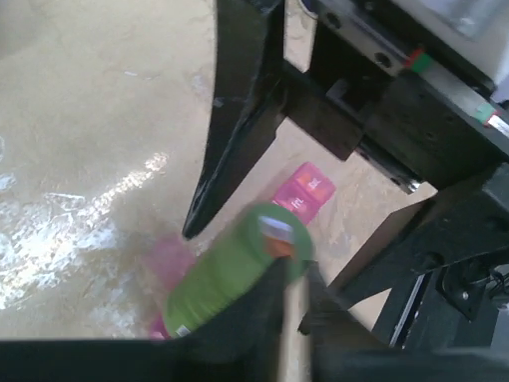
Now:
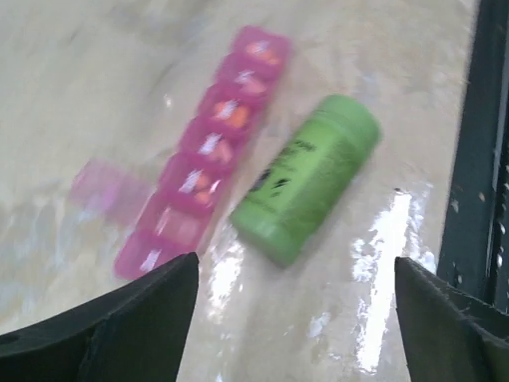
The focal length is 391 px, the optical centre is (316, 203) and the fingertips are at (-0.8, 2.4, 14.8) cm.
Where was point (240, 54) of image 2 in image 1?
[298, 180]
